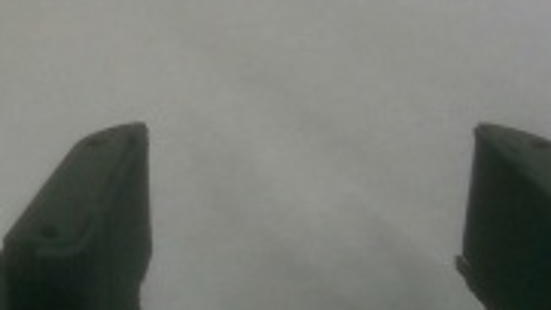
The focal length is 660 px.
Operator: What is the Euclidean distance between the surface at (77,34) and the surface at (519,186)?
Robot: 107 mm
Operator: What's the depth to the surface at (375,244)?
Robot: 130 mm
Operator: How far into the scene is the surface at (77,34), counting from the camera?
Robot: 152 mm
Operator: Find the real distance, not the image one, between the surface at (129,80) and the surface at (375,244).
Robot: 65 mm
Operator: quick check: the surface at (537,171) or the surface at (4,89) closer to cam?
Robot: The surface at (537,171)
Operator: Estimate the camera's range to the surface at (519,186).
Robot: 85 mm
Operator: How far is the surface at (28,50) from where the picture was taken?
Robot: 151 mm
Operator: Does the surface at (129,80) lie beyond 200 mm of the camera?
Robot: Nope
